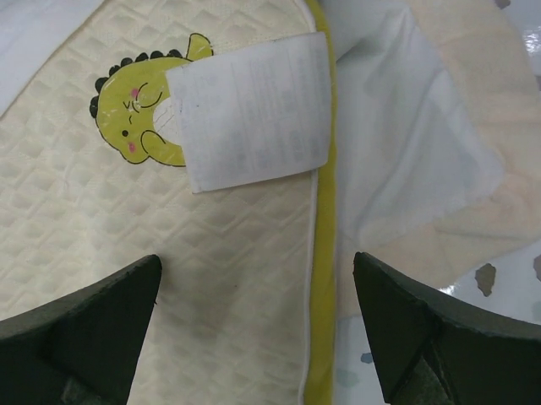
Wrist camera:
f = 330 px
* **closer to camera (the spot at pixel (x=303, y=91) vs the spot at pixel (x=480, y=170)):** the spot at pixel (x=303, y=91)
* **the spot at pixel (x=436, y=230) range from camera:** 0.198 m
* **camera-to-spot at pixel (x=349, y=353) distance:** 0.216 m
* **the spot at pixel (x=132, y=364) range from camera:** 0.118 m
* **the spot at pixel (x=370, y=317) camera range:** 0.126 m
* **estimated 3D distance, the spot at pixel (x=480, y=170) to the spot at pixel (x=349, y=353):** 0.139 m
* **the spot at pixel (x=303, y=91) to the spot at pixel (x=436, y=230) dist:** 0.126 m
